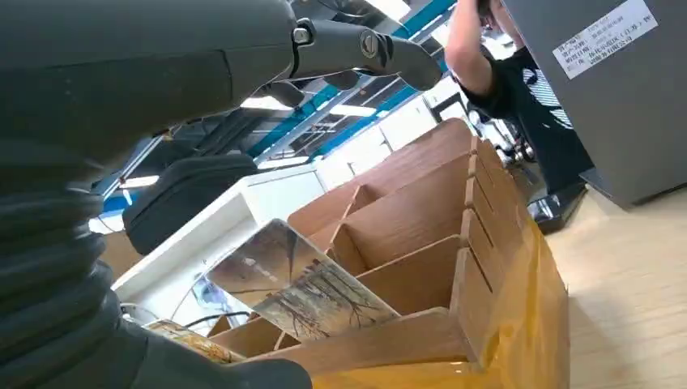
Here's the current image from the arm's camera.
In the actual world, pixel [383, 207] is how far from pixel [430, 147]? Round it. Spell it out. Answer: five centimetres
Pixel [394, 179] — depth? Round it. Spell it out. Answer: twenty-seven centimetres
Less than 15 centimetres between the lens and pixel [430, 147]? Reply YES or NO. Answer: NO
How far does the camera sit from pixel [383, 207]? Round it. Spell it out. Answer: twenty-five centimetres
